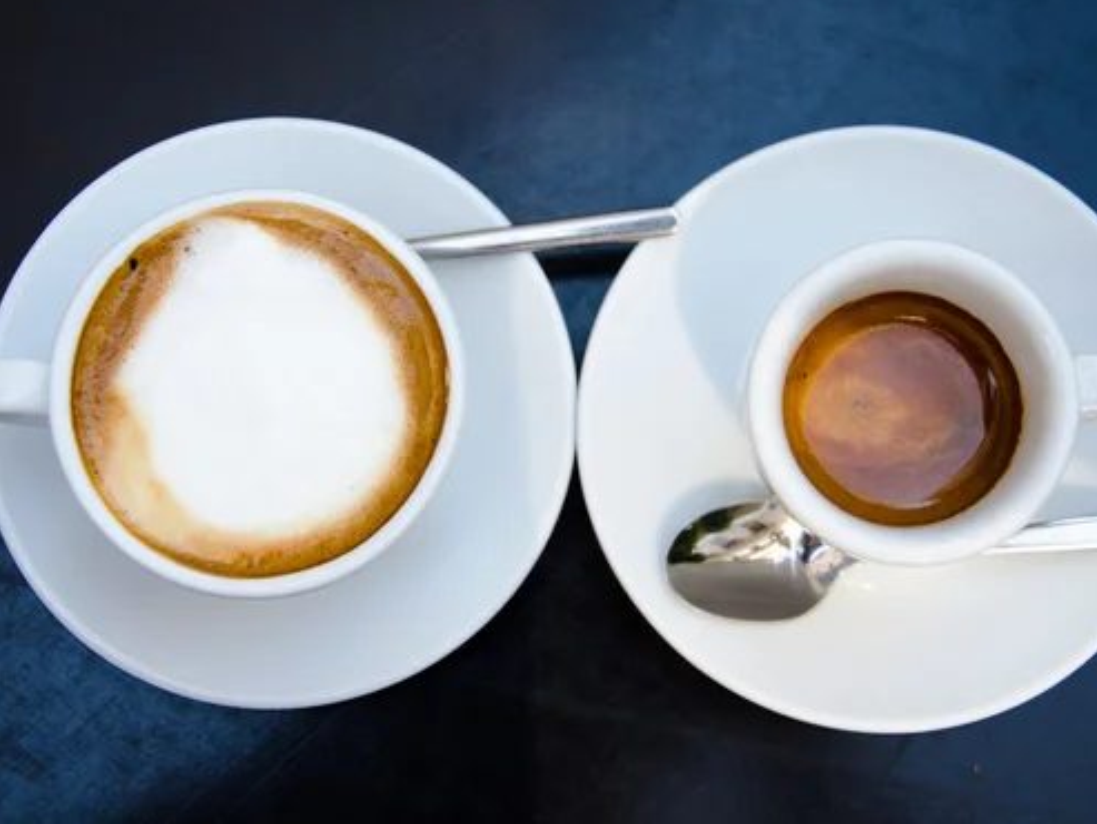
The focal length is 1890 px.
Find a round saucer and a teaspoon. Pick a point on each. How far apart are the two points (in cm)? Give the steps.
Round saucer: at (708, 453), depth ≈ 40.7 cm
Teaspoon: at (552, 234), depth ≈ 41.0 cm
Offset in the image plane ≈ 5.8 cm
Depth offset = 41.0 − 40.7 = 0.3 cm
Distance = √(offset in the image plane² + depth offset²) = √(5.8² + 0.3²) = 5.8 cm
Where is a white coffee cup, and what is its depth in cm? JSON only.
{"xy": [54, 404], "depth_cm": 37.0}
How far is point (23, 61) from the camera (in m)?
0.455
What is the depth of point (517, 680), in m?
0.440
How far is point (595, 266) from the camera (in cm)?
44.4
